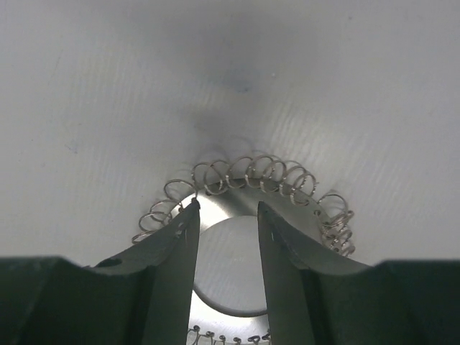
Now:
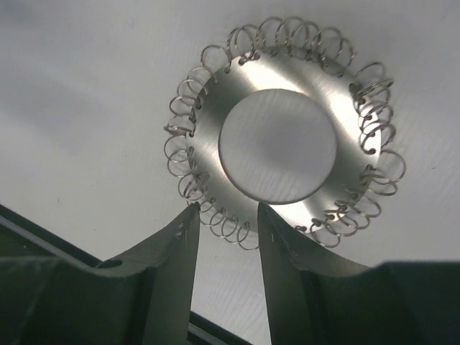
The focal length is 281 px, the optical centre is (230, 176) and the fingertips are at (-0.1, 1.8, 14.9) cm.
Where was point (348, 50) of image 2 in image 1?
[311, 181]
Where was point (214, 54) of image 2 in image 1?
[178, 187]
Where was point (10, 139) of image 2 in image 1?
out of view
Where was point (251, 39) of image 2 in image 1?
[218, 174]
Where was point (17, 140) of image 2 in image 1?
out of view
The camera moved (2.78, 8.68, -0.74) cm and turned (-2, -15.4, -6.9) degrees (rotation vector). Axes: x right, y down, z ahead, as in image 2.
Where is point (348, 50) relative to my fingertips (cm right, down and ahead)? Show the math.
Same point in image 1: (311, 181)
Lens distortion: small
With the camera's turn undone = (311, 181) rotated by (2, 15.4, 6.9) degrees = (401, 187)
Parallax in y = 187 - 50 = 137 px
Pixels from centre = 187 - 176 = 11 px
Depth = (focal length · move down - pixels from centre · move ahead) / parallax = (281 · 8.68 - 11 · (-0.74)) / 137 = (2439.08 - (-8.14)) / 137 = 2447.22 / 137 = 17.9 cm
Right of the camera = (x - centre x) · depth / focal length = (348 - 230) · 17.9 / 281 = 7.5 cm
Down from the camera = (y - centre y) · depth / focal length = (50 - 176) · 17.9 / 281 = -8.0 cm
From the fingertips = (right, down, depth) - fingertips = (7.5, -8.0, 17.9) - (-0.1, 1.8, 14.9) = (7.6, -9.8, 3.0) cm
Between the fingers? no
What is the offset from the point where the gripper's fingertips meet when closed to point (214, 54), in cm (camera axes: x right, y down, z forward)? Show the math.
Same point in image 1: (178, 187)
Lens distortion: small
With the camera's turn undone = (178, 187) rotated by (2, 15.4, 6.9) degrees = (254, 175)
Parallax in y = 175 - 54 = 121 px
Pixels from centre = 175 - 176 = -1 px
Depth = (focal length · move down - pixels from centre · move ahead) / parallax = (281 · 8.68 - (-1) · (-0.74)) / 121 = (2439.08 - 0.74) / 121 = 2438.34 / 121 = 20.2 cm
Right of the camera = (x - centre x) · depth / focal length = (214 - 230) · 20.2 / 281 = -1.2 cm
Down from the camera = (y - centre y) · depth / focal length = (54 - 176) · 20.2 / 281 = -8.8 cm
From the fingertips = (right, down, depth) - fingertips = (-1.2, -8.8, 20.2) - (-0.1, 1.8, 14.9) = (-1.1, -10.6, 5.3) cm
Between the fingers? no
